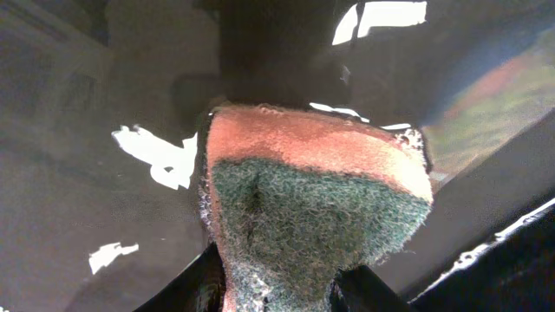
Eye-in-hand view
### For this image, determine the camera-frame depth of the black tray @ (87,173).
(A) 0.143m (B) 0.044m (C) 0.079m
C

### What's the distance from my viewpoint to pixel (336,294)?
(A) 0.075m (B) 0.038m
A

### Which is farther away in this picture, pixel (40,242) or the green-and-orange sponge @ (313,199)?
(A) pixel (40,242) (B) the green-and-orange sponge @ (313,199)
A

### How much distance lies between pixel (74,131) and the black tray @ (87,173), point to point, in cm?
1.3cm

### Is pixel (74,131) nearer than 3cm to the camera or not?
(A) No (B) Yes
A

